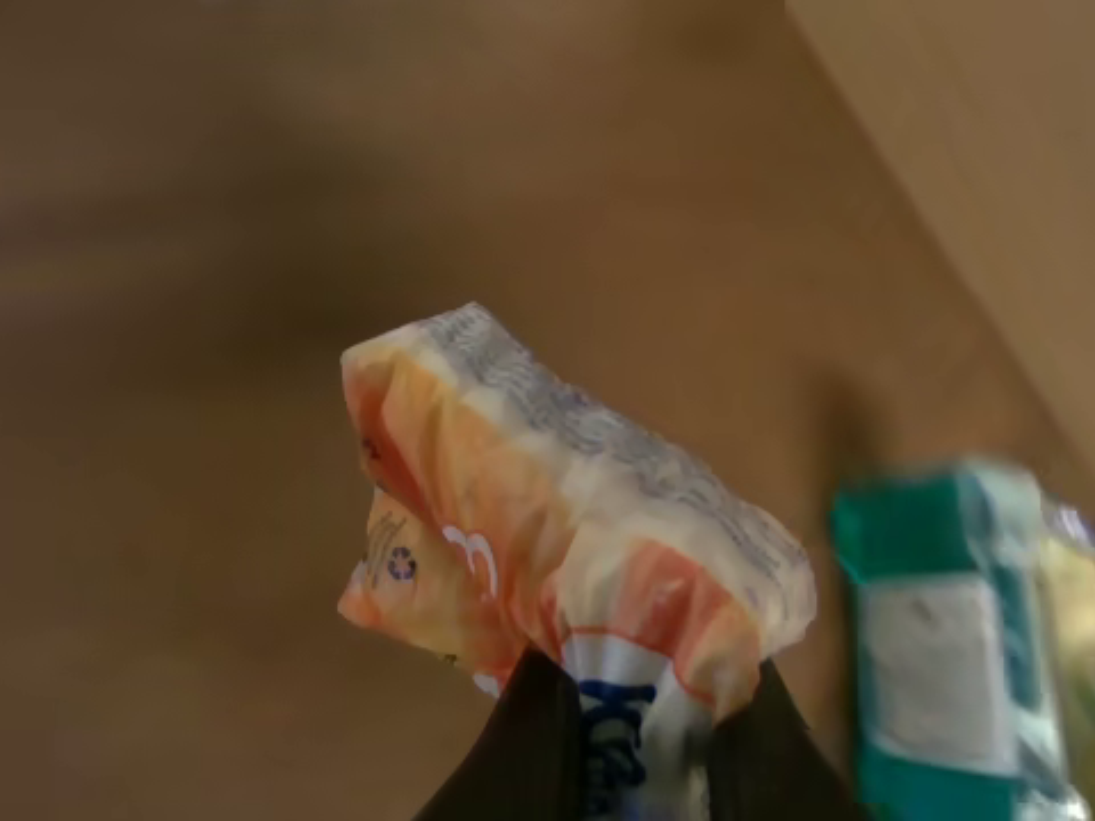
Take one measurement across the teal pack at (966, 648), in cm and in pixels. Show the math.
Physical span ≈ 6.3 cm
Opposite edges: (857, 665), (1042, 638)
Span in the image = √((1042 - 857)² + (665 - 638)²) = 187 px
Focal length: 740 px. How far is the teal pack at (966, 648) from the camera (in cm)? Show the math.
Distance from the camera = focal length × physical span / span in the image = 740 × 6.3 / 187 = 24.9 cm
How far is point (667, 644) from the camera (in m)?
0.071
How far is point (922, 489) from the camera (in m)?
0.258
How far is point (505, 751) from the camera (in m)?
0.061
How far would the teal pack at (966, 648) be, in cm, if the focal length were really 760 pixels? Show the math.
Distance from the camera = focal length × physical span / span in the image = 760 × 6.3 / 187 = 25.6 cm
